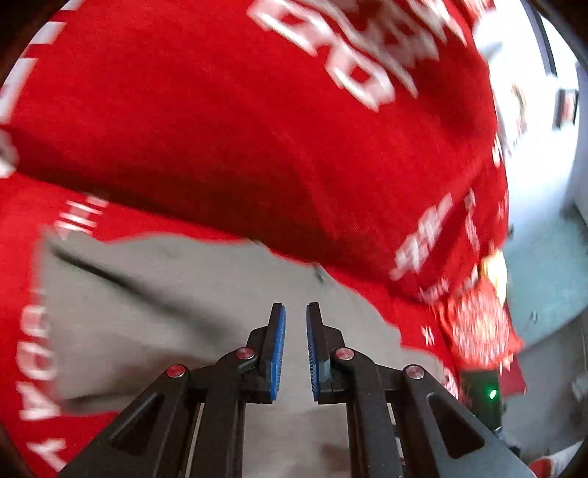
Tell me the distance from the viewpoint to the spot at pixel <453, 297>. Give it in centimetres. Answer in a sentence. Relative to the camera, the spot at pixel <453, 297> sits at a depth of 77.0 cm.
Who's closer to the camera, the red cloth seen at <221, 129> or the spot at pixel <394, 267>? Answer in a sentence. Weighing the red cloth seen at <221, 129> against the spot at pixel <394, 267> for camera distance, the nearer is the red cloth seen at <221, 129>.
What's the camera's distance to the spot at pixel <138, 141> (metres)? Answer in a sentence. The spot at pixel <138, 141> is at a depth of 0.147 m.
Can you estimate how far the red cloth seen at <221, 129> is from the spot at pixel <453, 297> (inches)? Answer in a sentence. The distance of the spot at pixel <453, 297> from the red cloth seen at <221, 129> is about 38.5 in.
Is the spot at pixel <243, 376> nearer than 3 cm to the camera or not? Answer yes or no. no
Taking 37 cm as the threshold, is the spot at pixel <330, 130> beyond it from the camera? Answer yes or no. no
